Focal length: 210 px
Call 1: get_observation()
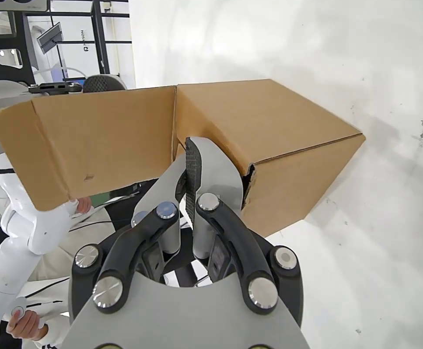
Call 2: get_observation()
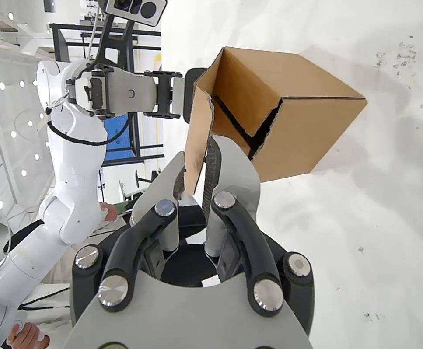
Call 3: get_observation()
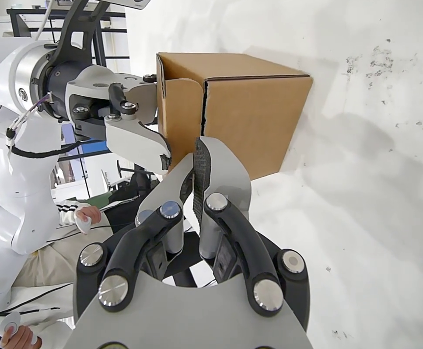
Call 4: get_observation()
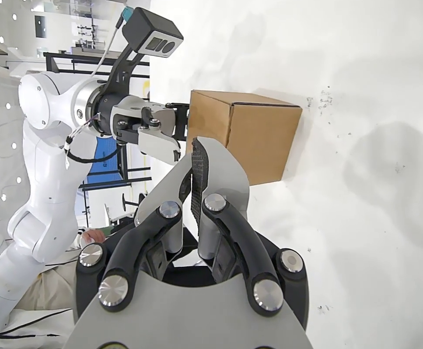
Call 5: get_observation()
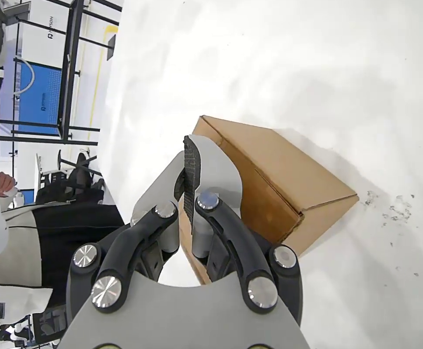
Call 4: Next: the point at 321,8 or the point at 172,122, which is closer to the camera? The point at 321,8.
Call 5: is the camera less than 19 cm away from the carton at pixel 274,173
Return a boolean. True
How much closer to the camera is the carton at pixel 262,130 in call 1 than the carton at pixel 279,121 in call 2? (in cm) 2.4 cm.
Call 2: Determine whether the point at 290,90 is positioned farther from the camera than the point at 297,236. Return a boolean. False
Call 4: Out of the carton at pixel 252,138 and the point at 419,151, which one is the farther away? The carton at pixel 252,138.
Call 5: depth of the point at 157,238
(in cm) 7.7 cm.
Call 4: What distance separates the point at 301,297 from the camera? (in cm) 6.8 cm.
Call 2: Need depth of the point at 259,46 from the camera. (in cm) 23.0 cm.
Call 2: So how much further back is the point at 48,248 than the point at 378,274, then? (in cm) 25.8 cm.
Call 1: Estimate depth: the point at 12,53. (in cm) 16.7 cm.
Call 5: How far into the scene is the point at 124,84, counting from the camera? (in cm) 43.1 cm.
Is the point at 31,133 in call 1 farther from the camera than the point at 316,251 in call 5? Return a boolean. False
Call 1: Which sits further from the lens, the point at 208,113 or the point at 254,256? The point at 208,113.
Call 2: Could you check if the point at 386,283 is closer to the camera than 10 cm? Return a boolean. False
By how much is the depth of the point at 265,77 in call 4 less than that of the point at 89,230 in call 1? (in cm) 54.3 cm.
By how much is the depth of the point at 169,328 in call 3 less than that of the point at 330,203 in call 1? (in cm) 9.1 cm.
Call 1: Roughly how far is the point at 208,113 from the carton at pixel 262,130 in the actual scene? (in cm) 2.9 cm.
